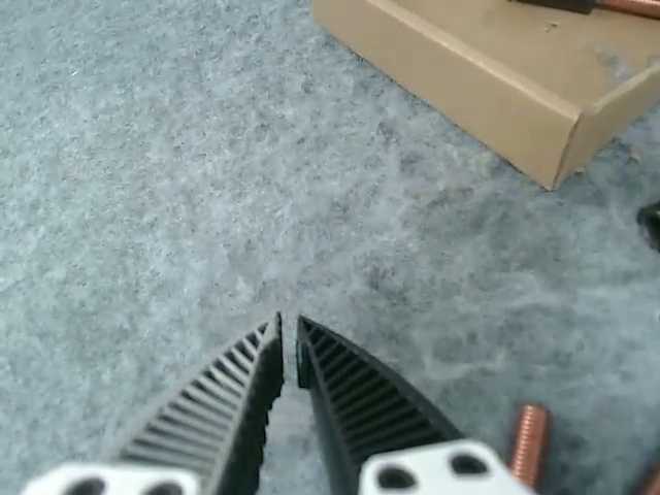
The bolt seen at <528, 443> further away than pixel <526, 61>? Nope
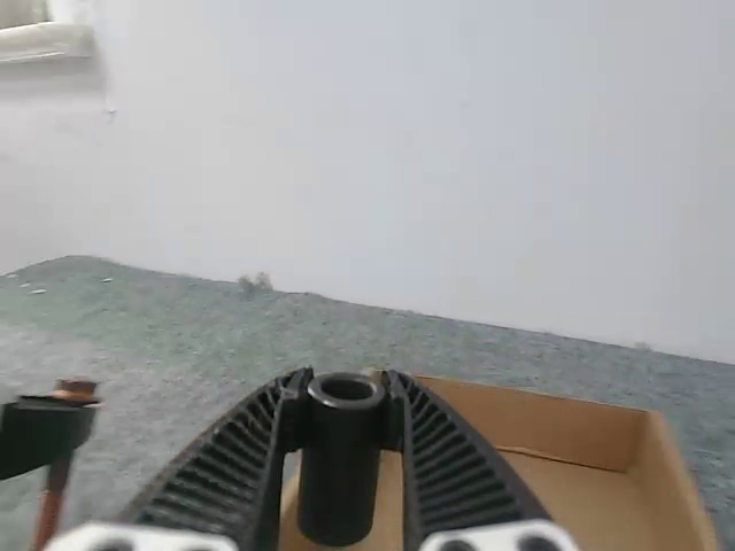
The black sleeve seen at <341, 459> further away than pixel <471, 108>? Nope
